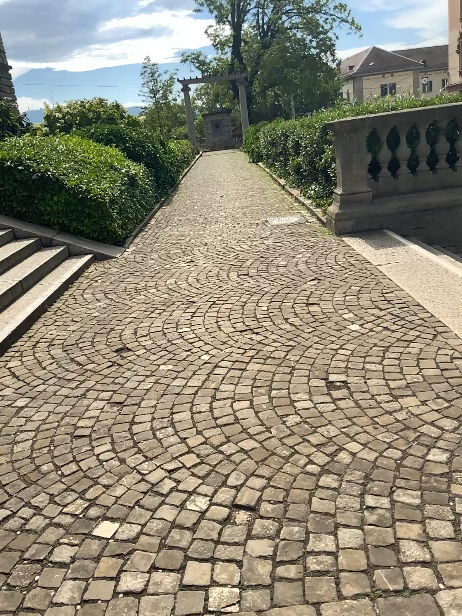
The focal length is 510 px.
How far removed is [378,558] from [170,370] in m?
1.94

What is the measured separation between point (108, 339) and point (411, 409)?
97.5 inches

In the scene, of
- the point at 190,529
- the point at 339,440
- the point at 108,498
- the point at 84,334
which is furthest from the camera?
the point at 84,334

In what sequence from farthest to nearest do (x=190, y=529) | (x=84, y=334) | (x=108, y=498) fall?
1. (x=84, y=334)
2. (x=108, y=498)
3. (x=190, y=529)

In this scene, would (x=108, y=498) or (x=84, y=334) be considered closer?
(x=108, y=498)

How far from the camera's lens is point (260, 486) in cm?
218

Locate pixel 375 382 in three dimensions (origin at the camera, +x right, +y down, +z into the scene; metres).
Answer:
(0.84, 0.47, 2.94)

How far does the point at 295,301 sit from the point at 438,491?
8.32 ft

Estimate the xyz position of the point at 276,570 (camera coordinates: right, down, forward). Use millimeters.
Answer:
(161, 923, 1757)

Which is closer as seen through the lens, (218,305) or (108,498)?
(108,498)

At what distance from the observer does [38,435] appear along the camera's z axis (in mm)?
2846

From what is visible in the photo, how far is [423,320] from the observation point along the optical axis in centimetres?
371

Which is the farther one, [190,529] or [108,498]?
[108,498]

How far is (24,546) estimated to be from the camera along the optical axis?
2041mm

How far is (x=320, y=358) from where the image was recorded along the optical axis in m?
3.33

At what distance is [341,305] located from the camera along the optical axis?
4215 millimetres

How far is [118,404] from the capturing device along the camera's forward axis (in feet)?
10.0

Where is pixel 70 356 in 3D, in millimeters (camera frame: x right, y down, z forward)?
(-1225, 420, 3918)

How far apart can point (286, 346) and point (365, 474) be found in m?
1.46

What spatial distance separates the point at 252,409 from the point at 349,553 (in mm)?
1101

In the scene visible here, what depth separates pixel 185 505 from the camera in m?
2.13

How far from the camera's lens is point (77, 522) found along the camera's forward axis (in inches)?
83.4

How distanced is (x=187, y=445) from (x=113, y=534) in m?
0.61
